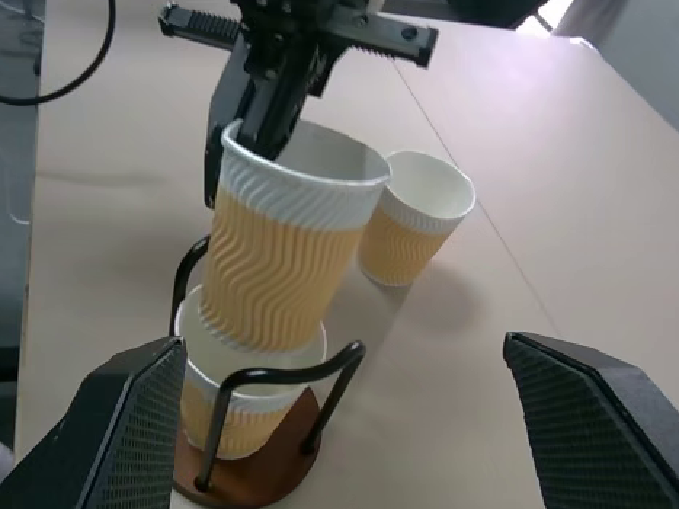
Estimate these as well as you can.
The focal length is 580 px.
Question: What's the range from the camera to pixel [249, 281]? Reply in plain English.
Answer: The range from the camera to pixel [249, 281] is 0.224 m.

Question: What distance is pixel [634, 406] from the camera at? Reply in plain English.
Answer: Pixel [634, 406] sits 0.075 m from the camera.

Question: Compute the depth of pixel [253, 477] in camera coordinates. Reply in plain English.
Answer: From the viewpoint of this photo, pixel [253, 477] is 0.307 m away.

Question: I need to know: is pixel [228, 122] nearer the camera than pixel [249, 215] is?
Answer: no

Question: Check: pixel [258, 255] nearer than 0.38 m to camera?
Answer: yes

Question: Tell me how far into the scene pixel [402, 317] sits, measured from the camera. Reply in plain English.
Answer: The image puts pixel [402, 317] at a depth of 0.438 m.

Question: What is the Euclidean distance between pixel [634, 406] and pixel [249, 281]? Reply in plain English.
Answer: The real-world distance between pixel [634, 406] and pixel [249, 281] is approximately 0.166 m.

